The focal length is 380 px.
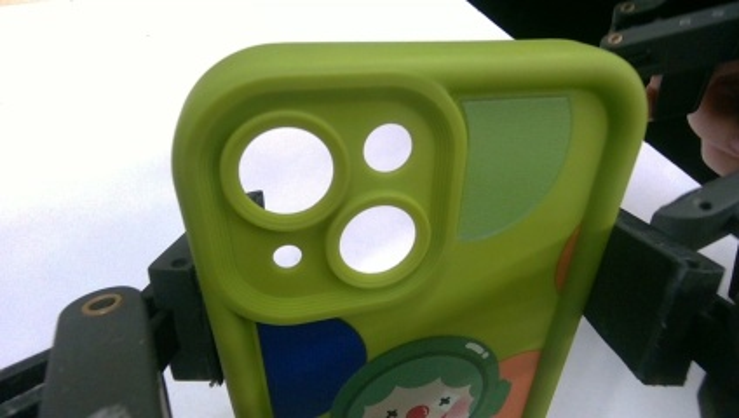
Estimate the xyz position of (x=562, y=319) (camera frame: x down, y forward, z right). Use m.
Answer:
(0.024, 0.082, 0.042)

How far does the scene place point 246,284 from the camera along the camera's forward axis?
0.206ft

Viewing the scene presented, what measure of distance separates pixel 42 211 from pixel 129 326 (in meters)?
0.178

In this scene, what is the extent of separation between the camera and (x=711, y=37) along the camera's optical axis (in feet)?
0.462

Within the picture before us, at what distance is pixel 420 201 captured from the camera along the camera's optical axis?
0.203ft

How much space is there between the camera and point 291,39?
1.069 feet

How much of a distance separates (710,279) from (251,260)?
0.251ft

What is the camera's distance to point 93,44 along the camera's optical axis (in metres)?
0.253

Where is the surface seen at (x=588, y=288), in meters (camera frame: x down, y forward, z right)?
(0.017, 0.078, 0.046)

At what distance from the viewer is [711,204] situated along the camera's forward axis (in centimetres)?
10.6

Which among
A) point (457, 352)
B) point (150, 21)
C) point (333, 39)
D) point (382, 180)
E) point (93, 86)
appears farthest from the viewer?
point (333, 39)

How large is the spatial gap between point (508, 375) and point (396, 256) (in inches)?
6.04

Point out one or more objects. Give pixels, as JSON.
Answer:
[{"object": "green phone case", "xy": [410, 229]}]

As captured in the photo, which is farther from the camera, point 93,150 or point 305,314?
point 93,150

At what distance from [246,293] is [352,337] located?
23mm

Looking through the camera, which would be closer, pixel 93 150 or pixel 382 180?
pixel 382 180

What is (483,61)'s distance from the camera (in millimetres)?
55

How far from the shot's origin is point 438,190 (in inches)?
2.40
